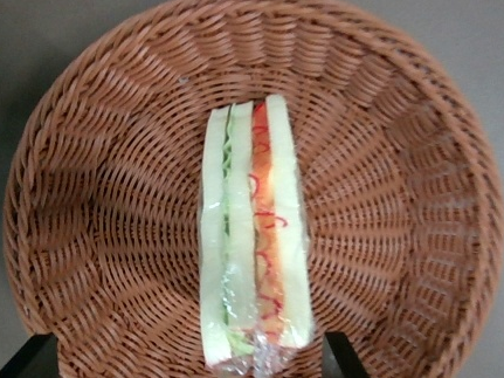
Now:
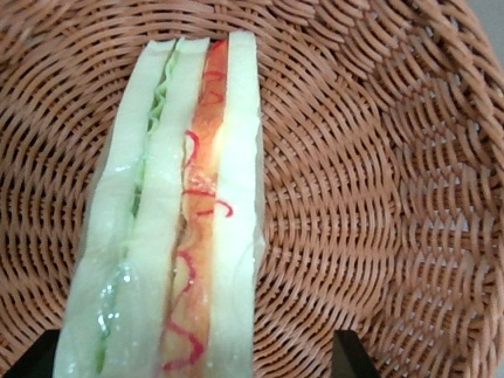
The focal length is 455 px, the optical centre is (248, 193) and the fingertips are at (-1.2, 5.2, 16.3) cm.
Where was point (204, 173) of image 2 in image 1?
[265, 201]
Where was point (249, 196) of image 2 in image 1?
[295, 211]
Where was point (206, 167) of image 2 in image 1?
[266, 197]
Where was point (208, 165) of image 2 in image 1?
[267, 195]
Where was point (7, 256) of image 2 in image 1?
[135, 269]
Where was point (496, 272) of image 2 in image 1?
[479, 235]
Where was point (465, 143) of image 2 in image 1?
[444, 147]
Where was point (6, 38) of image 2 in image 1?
[115, 122]
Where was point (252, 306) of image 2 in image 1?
[308, 283]
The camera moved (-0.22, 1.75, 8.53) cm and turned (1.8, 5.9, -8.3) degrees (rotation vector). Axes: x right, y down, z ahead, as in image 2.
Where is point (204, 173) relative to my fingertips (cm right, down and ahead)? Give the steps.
Match in image 1: (265, 201)
Lens distortion: small
With the camera's turn undone = (265, 201) rotated by (-1.8, -5.9, 8.3) degrees = (216, 214)
Shift in y = 214 − 173 = 41 px
Pixels from centre = 214 − 193 = 21 px
Depth = (focal length × move down − pixels from centre × move ahead) / shift = (455 × 1.75 − 21 × 8.53) / 41 = (796.25 − 179.13) / 41 = 617.12 / 41 = 15.1 cm
Right of the camera = (x − centre x) × depth / focal length = (204 − 248) × 15.1 / 455 = -1.5 cm
Down from the camera = (y − centre y) × depth / focal length = (173 − 193) × 15.1 / 455 = -0.7 cm
From the fingertips = (right, down, depth) − fingertips = (-1.5, -0.7, 15.1) − (-1.2, 5.2, 16.3) = (-0.3, -5.9, -1.2) cm
If I closed now, would that point be between the fingertips? no
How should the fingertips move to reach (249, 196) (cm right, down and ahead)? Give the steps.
Match in image 1: (295, 211)
Lens distortion: small
With the camera's turn undone = (295, 211) rotated by (-1.8, -5.9, 8.3) degrees = (244, 228)
Shift in y = 228 − 196 = 32 px
Pixels from centre = 228 − 193 = 35 px
Depth = (focal length × move down − pixels from centre × move ahead) / shift = (455 × 1.75 − 35 × 8.53) / 32 = (796.25 − 298.55) / 32 = 497.7 / 32 = 15.6 cm
Right of the camera = (x − centre x) × depth / focal length = (249 − 248) × 15.6 / 455 = 0.0 cm
Down from the camera = (y − centre y) × depth / focal length = (196 − 193) × 15.6 / 455 = 0.1 cm
From the fingertips = (right, down, depth) − fingertips = (0.0, 0.1, 15.6) − (-1.2, 5.2, 16.3) = (1.2, -5.1, -0.7) cm
If I closed now, would that point be between the fingertips? no
